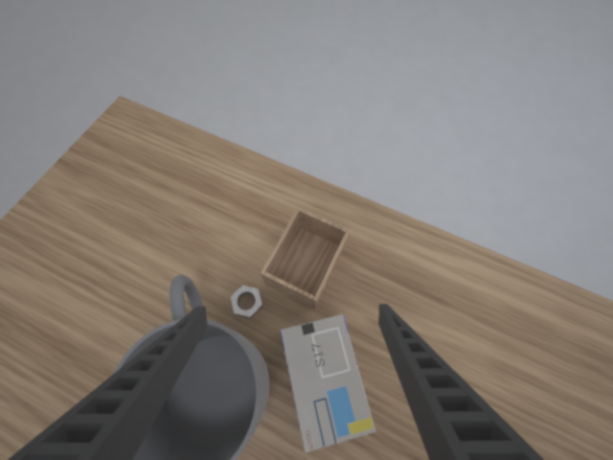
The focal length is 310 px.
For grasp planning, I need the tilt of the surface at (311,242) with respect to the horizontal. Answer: 0 deg.
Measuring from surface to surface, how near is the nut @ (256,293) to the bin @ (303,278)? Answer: 1 centimetre.
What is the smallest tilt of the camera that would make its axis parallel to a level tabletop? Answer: 67 deg.
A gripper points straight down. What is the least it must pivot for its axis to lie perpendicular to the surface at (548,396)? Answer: 0 deg.
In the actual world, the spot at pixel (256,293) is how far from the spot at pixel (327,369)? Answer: 9 centimetres.
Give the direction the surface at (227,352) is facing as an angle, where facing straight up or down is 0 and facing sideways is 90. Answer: 0 deg.
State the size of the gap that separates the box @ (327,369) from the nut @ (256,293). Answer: 3 centimetres.
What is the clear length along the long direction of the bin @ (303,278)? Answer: 6 centimetres.
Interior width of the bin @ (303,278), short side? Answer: 5 centimetres.
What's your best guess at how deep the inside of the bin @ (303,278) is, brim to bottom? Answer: 4 centimetres.
